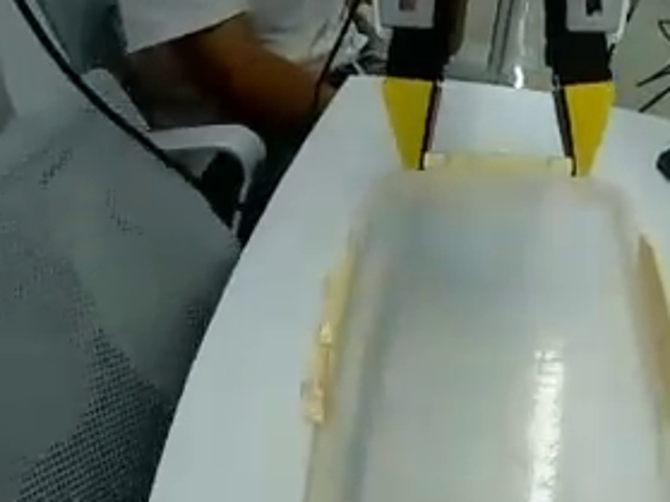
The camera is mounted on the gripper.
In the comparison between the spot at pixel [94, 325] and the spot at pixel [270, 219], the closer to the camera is the spot at pixel [94, 325].
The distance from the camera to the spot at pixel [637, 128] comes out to 44.2 cm.
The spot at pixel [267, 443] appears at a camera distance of 25.3 cm.
